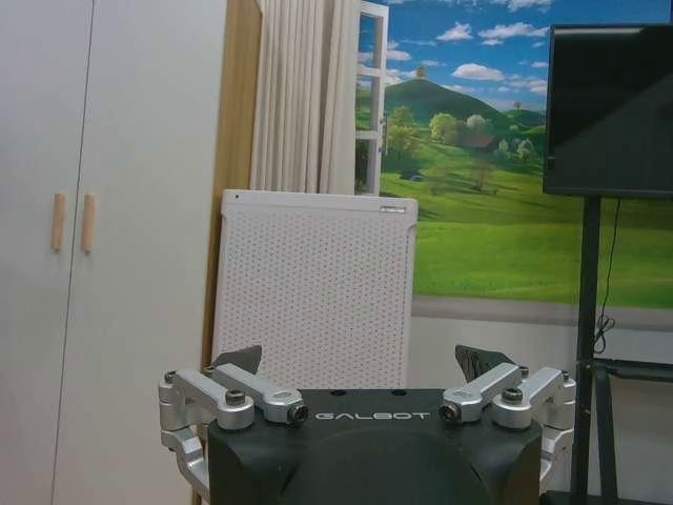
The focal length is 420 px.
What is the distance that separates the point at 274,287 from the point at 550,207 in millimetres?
1111

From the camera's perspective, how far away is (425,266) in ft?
5.268

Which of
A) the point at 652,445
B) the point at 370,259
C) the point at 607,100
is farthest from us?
the point at 652,445

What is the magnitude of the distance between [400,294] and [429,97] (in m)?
0.903

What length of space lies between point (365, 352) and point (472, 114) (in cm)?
105.3

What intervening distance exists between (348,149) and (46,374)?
1196 millimetres

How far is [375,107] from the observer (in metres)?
1.641

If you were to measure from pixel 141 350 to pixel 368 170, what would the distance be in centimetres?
102.1

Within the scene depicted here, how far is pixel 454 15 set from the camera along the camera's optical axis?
1.632 m

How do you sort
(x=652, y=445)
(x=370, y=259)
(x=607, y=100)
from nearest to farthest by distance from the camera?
(x=370, y=259)
(x=607, y=100)
(x=652, y=445)

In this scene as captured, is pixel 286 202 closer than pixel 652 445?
Yes

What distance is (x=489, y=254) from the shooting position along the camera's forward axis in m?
1.589

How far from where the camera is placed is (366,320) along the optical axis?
3.725 ft

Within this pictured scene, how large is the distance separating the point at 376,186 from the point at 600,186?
29.99 inches

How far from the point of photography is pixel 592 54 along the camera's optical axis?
1.339m

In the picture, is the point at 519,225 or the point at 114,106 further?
the point at 519,225

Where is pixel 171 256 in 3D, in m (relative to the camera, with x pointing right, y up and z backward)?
(-0.462, 0.004, -1.159)

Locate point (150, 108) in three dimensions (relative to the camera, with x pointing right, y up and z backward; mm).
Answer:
(-530, 424, -1176)

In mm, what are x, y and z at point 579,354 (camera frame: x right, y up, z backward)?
(849, -337, -1436)

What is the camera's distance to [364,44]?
1.654m

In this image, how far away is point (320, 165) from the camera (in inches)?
60.37

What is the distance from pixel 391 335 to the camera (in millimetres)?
1131

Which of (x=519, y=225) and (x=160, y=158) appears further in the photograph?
(x=519, y=225)
